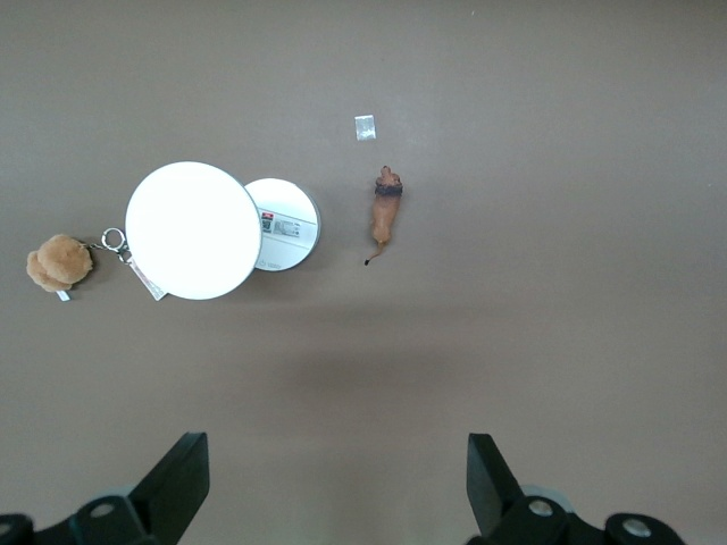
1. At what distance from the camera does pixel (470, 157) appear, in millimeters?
577
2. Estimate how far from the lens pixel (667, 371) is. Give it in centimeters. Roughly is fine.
62
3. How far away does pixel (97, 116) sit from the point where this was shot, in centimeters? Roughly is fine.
57
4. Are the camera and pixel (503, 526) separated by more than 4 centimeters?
Yep
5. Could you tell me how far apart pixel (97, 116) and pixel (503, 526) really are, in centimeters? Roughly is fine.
66
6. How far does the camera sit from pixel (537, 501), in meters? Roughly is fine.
0.11
